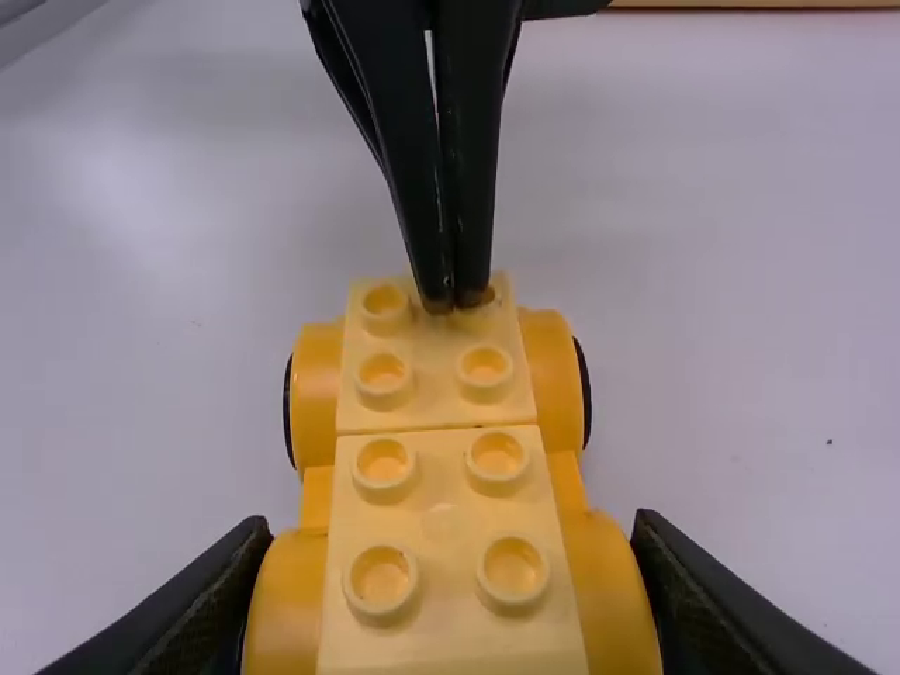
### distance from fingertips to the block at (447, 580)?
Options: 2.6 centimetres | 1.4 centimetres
2.6 centimetres

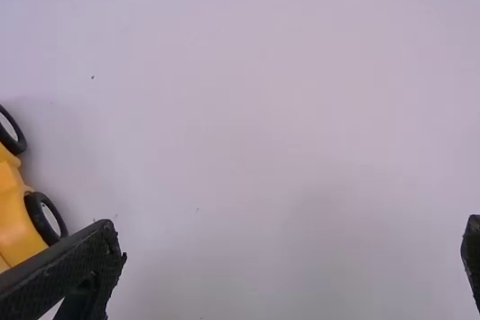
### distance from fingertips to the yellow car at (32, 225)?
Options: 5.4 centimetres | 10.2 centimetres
10.2 centimetres

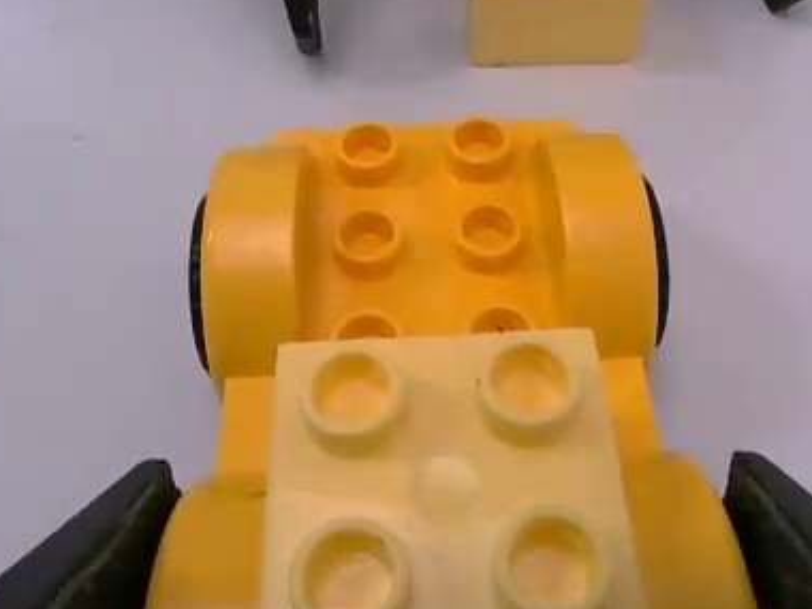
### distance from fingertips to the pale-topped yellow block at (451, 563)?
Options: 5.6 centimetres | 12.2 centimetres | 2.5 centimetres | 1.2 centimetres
2.5 centimetres

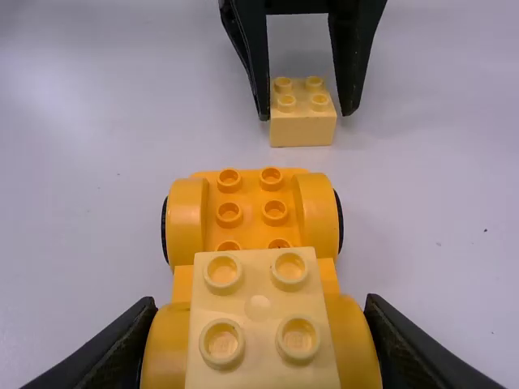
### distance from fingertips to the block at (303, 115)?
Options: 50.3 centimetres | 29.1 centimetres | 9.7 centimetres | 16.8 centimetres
9.7 centimetres

